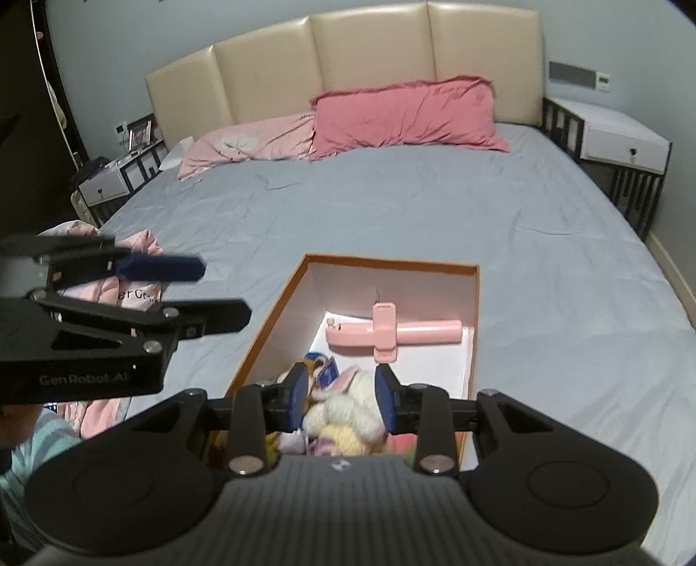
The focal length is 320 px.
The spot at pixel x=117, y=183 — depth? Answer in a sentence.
I'd estimate 127.8 cm.
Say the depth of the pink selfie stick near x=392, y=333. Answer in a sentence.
The depth is 40.1 cm.
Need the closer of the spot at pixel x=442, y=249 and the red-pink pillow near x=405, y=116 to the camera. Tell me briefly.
The spot at pixel x=442, y=249, by the look of it.
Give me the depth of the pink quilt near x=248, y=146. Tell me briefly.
About 115.3 cm.
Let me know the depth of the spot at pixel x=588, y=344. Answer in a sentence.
The spot at pixel x=588, y=344 sits about 36.9 cm away.
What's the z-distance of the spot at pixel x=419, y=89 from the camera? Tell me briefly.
101.6 cm or so.
